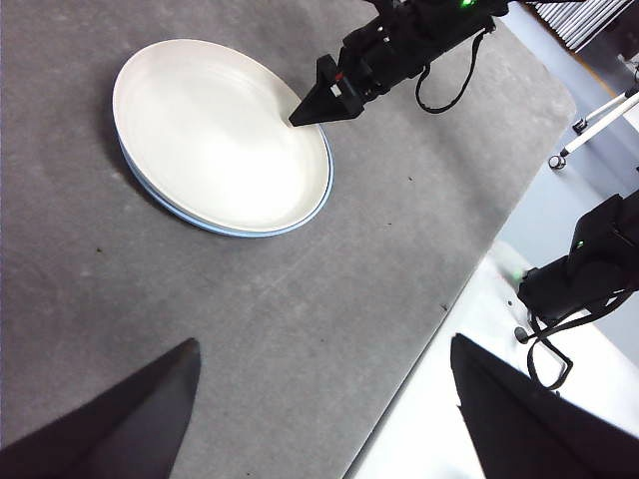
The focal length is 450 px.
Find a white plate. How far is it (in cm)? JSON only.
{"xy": [216, 130], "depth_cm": 44.1}
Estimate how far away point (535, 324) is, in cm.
52.2
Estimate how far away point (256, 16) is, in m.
0.552
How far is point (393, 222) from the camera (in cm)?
50.2
